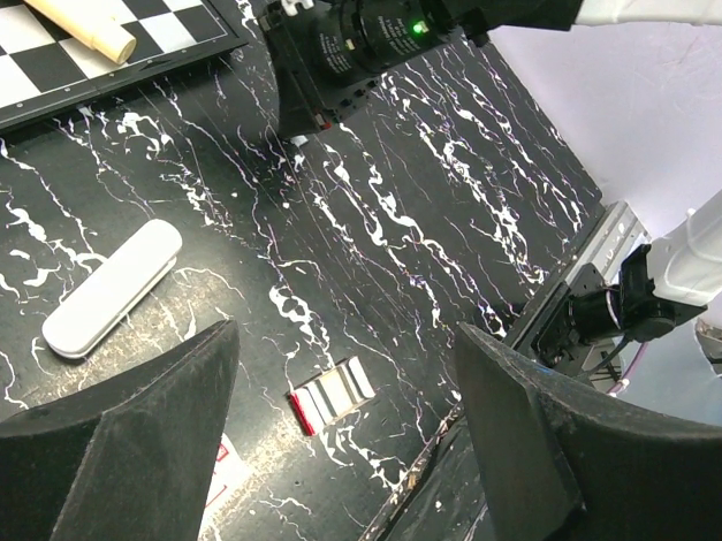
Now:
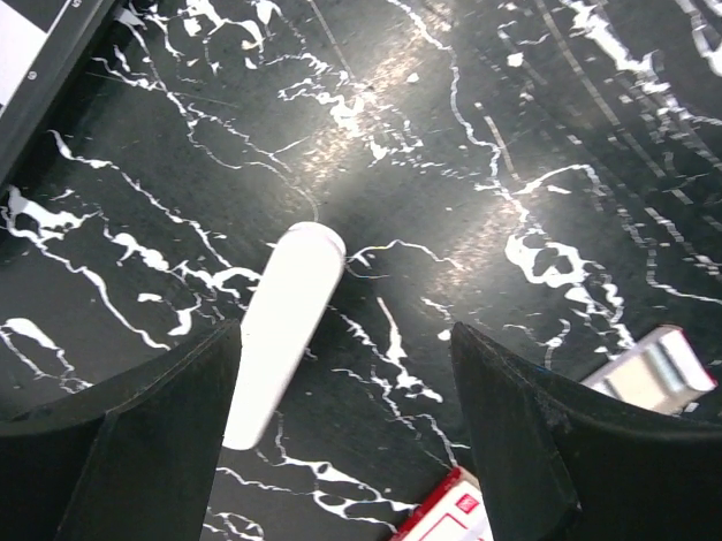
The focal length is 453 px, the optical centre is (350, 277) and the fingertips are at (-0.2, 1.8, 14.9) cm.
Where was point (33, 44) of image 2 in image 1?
[30, 92]
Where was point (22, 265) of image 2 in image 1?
out of view
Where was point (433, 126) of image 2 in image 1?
[240, 219]
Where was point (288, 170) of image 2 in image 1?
[152, 213]
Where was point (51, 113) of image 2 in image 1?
[12, 128]
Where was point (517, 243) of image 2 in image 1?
[275, 291]
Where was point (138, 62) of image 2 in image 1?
[81, 131]
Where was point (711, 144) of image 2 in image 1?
[371, 272]
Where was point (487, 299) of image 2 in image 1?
[254, 318]
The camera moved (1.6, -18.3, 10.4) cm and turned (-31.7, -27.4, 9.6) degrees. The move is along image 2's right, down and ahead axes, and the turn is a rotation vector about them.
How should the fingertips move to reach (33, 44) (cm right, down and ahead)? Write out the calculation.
Match in image 1: (30, 92)
Lens distortion: small
Corrected for the turn = (30, 92) rotated by (31.7, 27.4, -9.6) degrees = (176, -162)
Shift in y = -162 − 44 = -206 px
Pixels from centre = -162 − 277 = -439 px
Depth = (focal length × move down − pixels from centre × move ahead) ÷ shift = (453 × (-18.3) − (-439) × 10.4) ÷ (-206) = (-8289.9 − (-4565.6)) ÷ (-206) = -3724.3 ÷ (-206) = 18.1 cm
Right of the camera ≈ -12.9 cm
Down from the camera ≈ -9.5 cm
From the fingertips = (right, down, depth) − fingertips = (-12.9, -9.5, 18.1) − (-0.2, 1.8, 14.9) = (-12.7, -11.3, 3.2) cm
Between the fingers? no
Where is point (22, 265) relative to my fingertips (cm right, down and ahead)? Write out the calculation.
Match in image 1: out of view, so can't triangulate
Depth ≈ 22.0 cm
Right of the camera ≈ -16.2 cm
Down from the camera ≈ -0.6 cm
From the fingertips = (right, down, depth) − fingertips = (-16.2, -0.6, 22.0) − (-0.2, 1.8, 14.9) = (-16.0, -2.4, 7.1) cm
Between the fingers? no
